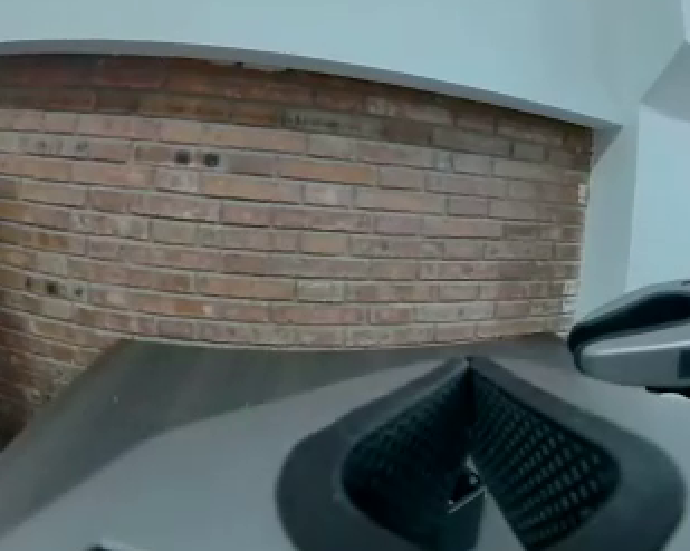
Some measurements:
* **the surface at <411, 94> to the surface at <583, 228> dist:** 668 millimetres.
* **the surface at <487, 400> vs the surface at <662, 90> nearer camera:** The surface at <487, 400>.
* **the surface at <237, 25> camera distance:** 588 millimetres.
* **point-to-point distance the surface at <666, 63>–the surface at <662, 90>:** 92 millimetres.
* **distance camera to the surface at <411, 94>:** 746 millimetres.
